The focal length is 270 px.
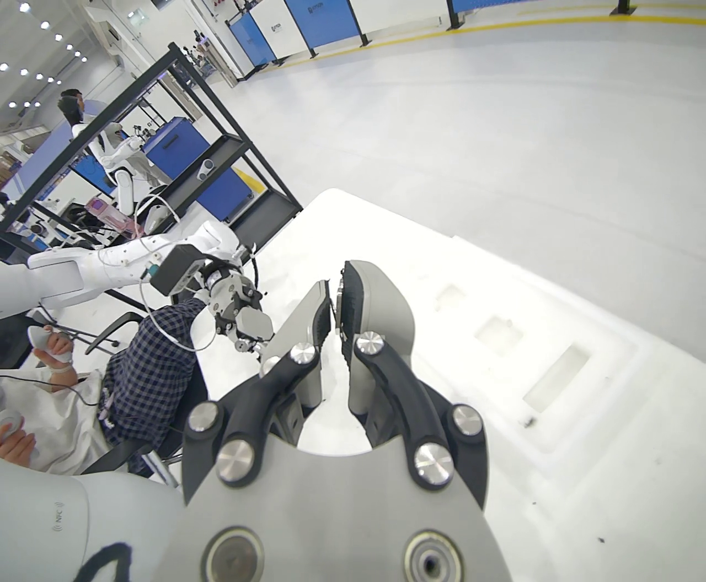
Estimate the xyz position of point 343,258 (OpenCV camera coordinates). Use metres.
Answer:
(-0.004, -0.050, 0.626)

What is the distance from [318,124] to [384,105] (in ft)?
2.416

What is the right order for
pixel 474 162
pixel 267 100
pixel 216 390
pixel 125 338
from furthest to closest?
pixel 267 100, pixel 125 338, pixel 474 162, pixel 216 390

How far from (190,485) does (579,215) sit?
1.422 m

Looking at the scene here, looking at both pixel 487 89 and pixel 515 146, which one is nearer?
pixel 515 146

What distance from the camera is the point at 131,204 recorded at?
2618 millimetres

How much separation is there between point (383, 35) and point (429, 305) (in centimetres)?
424.2

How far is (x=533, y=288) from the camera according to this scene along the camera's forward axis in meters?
0.376

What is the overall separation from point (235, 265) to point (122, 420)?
643mm

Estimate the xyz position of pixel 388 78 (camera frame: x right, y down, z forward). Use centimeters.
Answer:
(42.7, -195.2, 247.0)

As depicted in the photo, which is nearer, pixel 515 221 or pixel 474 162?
pixel 515 221

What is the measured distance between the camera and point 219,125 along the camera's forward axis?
45.12 inches

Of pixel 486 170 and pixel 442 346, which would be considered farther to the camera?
pixel 486 170

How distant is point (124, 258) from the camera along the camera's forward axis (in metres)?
0.437

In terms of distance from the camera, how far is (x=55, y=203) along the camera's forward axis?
11.525 feet

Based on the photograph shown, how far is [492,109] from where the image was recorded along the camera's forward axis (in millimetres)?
1572

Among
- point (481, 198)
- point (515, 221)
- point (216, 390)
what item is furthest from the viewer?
point (481, 198)

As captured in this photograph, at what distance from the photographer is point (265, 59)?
15.538ft

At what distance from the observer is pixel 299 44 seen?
3981 mm

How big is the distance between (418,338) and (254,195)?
7.318 feet

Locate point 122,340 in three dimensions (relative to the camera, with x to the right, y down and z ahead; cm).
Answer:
(-177.7, 49.2, 203.1)

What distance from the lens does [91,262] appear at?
43.8 cm

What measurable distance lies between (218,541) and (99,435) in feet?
3.227
